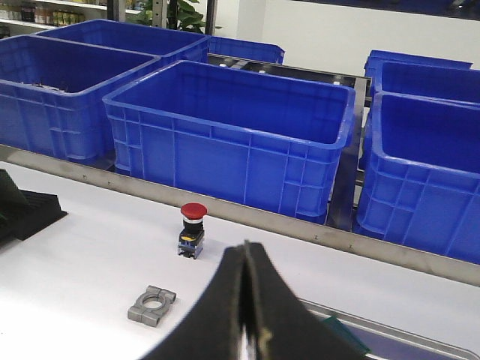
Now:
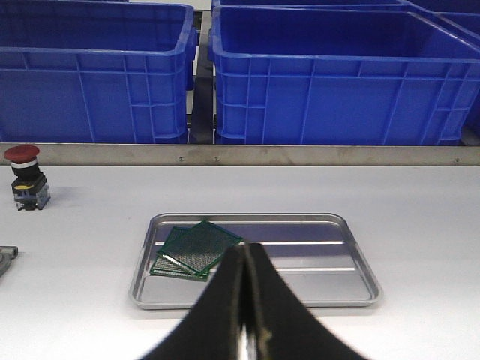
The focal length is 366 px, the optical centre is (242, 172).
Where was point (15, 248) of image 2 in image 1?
[174, 295]
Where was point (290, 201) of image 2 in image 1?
[425, 319]
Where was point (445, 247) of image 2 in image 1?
out of view
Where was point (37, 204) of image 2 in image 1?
[193, 254]
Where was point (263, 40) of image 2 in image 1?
[420, 130]
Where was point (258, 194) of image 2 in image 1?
[390, 300]
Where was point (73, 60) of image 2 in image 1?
[247, 137]
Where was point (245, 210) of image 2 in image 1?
[375, 315]
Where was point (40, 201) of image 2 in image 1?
[196, 251]
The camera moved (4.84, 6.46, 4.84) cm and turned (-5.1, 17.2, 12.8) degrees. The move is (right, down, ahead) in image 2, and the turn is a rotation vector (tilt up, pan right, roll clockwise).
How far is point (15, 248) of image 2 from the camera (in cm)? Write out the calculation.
Same point in image 1: (174, 295)
Lens distortion: small
With the camera's turn undone = (174, 295) rotated by (5.1, -17.2, -12.8) degrees = (83, 295)
Disparity in x = 83 − 15 = 68 px
Pixels from centre = 83 − 242 = -159 px
Depth = (focal length × move right − pixels from centre × move ahead) ÷ disparity = (366 × 4.84 − (-159) × 4.84) ÷ 68 = (1771.44 − (-769.56)) ÷ 68 = 2541 ÷ 68 = 37.4 cm
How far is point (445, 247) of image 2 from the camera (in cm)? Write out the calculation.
Same point in image 1: out of view, so can't triangulate
Depth by eye ≈ 41.3 cm
